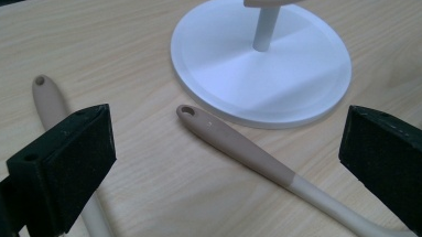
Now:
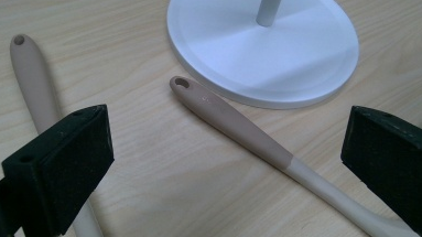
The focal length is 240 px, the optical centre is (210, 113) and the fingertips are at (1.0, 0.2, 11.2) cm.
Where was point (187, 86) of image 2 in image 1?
[193, 113]
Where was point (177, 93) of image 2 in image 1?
[184, 120]
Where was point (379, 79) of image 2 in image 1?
[374, 93]
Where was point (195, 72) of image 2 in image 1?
[199, 99]
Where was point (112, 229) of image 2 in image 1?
out of view
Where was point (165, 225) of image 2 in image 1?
out of view
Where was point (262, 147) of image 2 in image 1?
[266, 166]
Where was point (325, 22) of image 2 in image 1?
[317, 42]
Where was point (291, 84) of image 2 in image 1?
[289, 104]
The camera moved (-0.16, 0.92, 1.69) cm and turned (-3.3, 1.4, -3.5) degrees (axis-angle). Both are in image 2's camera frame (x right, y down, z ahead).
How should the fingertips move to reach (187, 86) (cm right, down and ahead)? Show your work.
Same point in image 1: (193, 113)
Lens distortion: small
Without the rotation = (193, 113) rotated by (3.3, -1.4, 3.5) degrees = (188, 98)
Disparity in y = 98 - 86 = 12 px
Pixels from centre = 98 - 113 = -15 px
Depth = (focal length * move down - pixels from centre * move ahead) / disparity = (240 * 0.92 - (-15) * 1.69) / 12 = (220.8 - (-25.35)) / 12 = 246.15 / 12 = 20.5 cm
Right of the camera = (x - centre x) * depth / focal length = (187 - 210) * 20.5 / 240 = -2.0 cm
Down from the camera = (y - centre y) * depth / focal length = (86 - 113) * 20.5 / 240 = -2.3 cm
Offset = (right, down, depth) - fingertips = (-2.0, -2.3, 20.5) - (1.0, 0.2, 11.2) = (-3.0, -2.5, 9.3) cm
Between the fingers? no
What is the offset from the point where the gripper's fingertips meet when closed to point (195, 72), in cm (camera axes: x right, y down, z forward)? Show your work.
Same point in image 1: (199, 99)
Lens distortion: small
Without the rotation = (199, 99) rotated by (3.3, -1.4, 3.5) degrees = (194, 84)
Disparity in y = 84 - 72 = 12 px
Pixels from centre = 84 - 113 = -29 px
Depth = (focal length * move down - pixels from centre * move ahead) / disparity = (240 * 0.92 - (-29) * 1.69) / 12 = (220.8 - (-49.01)) / 12 = 269.81 / 12 = 22.5 cm
Right of the camera = (x - centre x) * depth / focal length = (195 - 210) * 22.5 / 240 = -1.4 cm
Down from the camera = (y - centre y) * depth / focal length = (72 - 113) * 22.5 / 240 = -3.8 cm
Offset = (right, down, depth) - fingertips = (-1.4, -3.8, 22.5) - (1.0, 0.2, 11.2) = (-2.4, -4.0, 11.3) cm
Between the fingers? no
